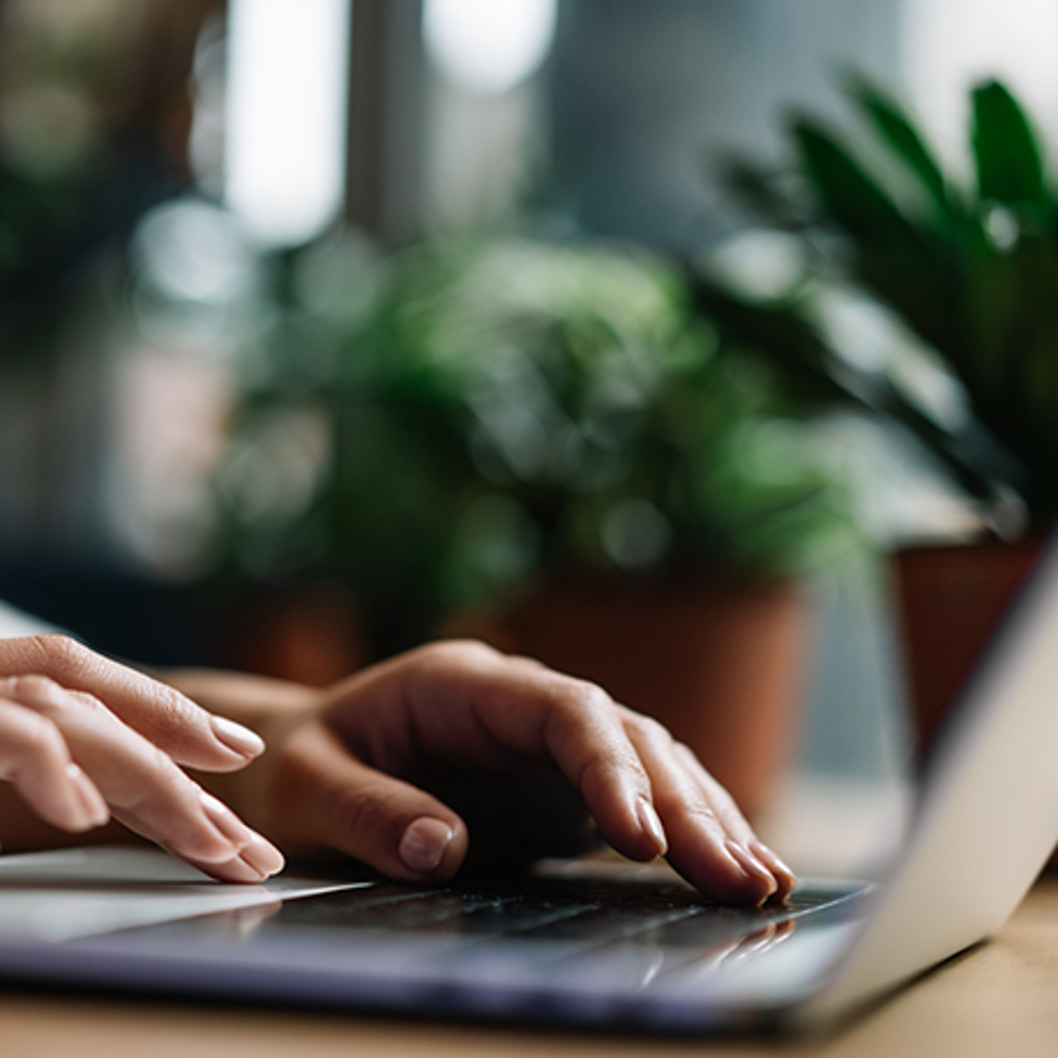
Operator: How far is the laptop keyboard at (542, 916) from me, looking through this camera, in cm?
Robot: 48.5
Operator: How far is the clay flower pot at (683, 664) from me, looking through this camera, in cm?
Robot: 95.3
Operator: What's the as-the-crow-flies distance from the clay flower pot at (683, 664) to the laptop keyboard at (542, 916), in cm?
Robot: 47.5
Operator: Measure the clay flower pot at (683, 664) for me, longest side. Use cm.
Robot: 15.1
